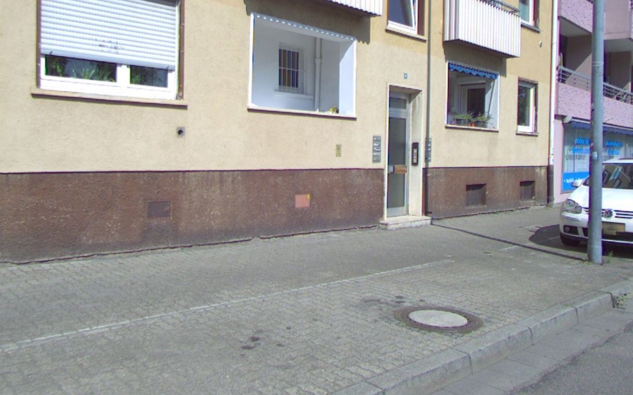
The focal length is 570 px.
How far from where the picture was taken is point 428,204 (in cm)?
1219

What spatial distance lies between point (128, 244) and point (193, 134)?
1665 millimetres

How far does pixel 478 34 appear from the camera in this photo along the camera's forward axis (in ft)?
41.2

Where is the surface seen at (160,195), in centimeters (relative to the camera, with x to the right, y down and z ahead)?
(-205, -3, 734)

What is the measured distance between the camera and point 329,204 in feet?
32.3

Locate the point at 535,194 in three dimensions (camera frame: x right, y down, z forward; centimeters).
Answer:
(607, -13, 1649)

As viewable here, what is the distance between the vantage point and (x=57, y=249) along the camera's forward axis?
6.30 m

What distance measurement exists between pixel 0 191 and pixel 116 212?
138 centimetres

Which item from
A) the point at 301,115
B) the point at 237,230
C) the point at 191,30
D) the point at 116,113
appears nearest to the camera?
the point at 116,113

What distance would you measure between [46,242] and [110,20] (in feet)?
8.77

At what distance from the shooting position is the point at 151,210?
7234mm

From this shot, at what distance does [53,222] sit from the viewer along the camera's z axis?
6260 millimetres

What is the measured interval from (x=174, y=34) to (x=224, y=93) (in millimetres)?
1048

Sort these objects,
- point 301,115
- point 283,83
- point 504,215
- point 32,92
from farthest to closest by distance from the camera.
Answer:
point 504,215 → point 283,83 → point 301,115 → point 32,92

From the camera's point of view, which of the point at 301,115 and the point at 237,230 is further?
the point at 301,115

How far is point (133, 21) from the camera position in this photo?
6.91 m

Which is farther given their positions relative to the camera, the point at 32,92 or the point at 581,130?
the point at 581,130

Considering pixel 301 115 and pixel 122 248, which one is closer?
pixel 122 248

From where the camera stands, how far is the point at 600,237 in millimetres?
8441

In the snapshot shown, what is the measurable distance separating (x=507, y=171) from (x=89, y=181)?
11196 millimetres

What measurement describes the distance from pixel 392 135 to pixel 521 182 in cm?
460

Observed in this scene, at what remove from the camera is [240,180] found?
8.32 metres

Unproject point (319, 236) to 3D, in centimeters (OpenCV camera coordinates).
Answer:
(4, 60, 922)
